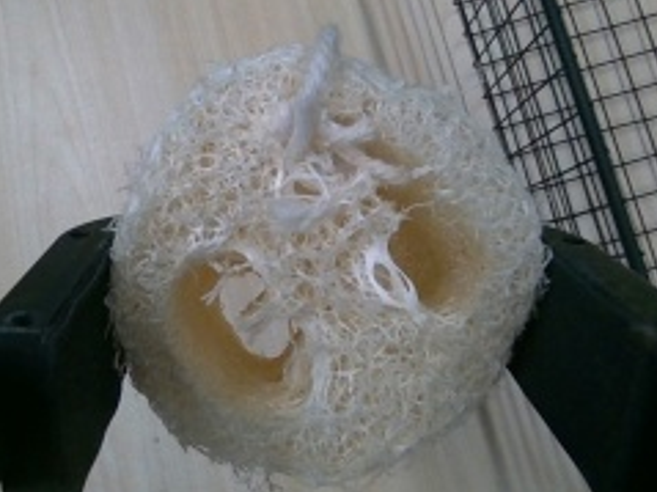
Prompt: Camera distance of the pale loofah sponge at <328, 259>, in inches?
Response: Around 2.7 inches.

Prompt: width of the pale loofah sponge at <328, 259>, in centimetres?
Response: Maybe 5.0 centimetres.

